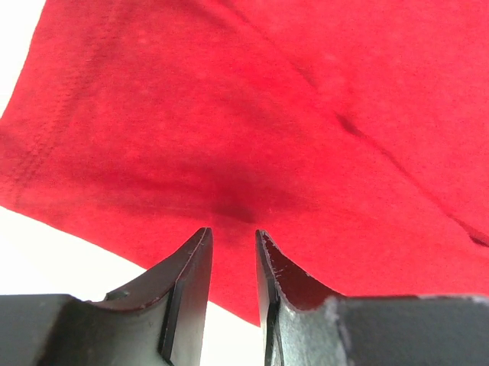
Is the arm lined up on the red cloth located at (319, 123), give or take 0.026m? No.
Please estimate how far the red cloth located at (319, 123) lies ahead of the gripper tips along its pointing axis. Counting only the direction the gripper points, the red cloth located at (319, 123) is ahead of the jaw tips by 1.4in.
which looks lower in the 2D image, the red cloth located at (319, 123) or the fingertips The fingertips are lower in the 2D image.
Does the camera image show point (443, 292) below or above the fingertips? Point (443, 292) appears below the fingertips in the camera image.
